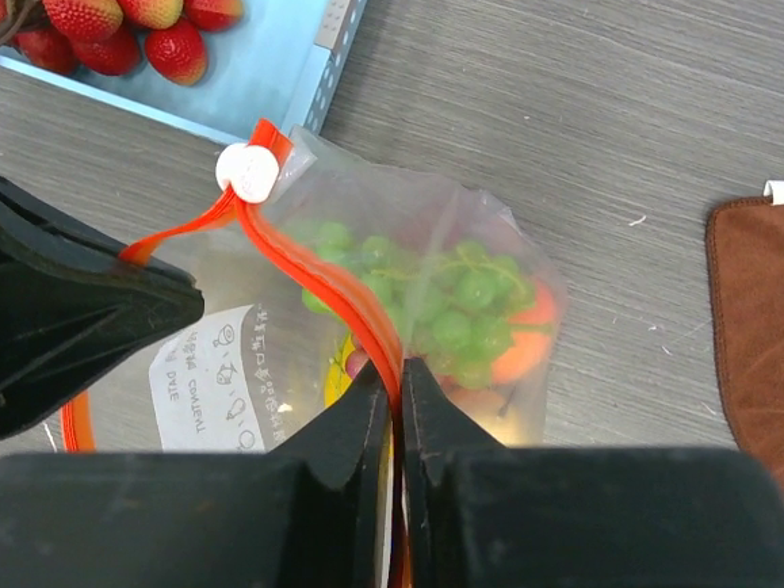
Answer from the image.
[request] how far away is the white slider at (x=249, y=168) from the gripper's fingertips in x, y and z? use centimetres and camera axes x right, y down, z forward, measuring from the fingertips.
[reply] (-4.0, -5.5, -0.2)
